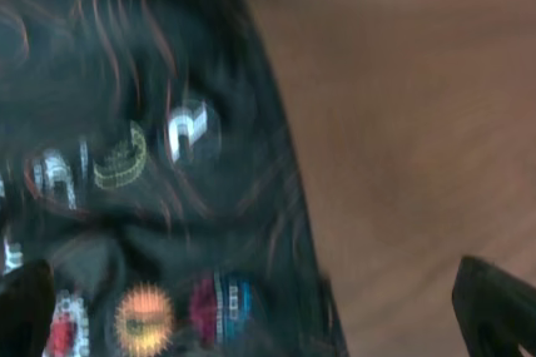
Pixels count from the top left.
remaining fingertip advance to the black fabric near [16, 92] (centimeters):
20.0
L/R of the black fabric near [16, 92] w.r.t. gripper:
left
